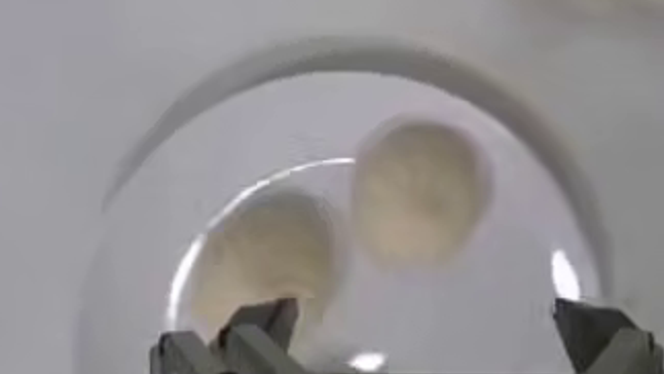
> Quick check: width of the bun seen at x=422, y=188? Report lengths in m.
0.08 m
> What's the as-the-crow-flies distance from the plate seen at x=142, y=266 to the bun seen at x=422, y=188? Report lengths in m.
0.16 m
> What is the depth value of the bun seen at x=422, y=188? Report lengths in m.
0.39 m
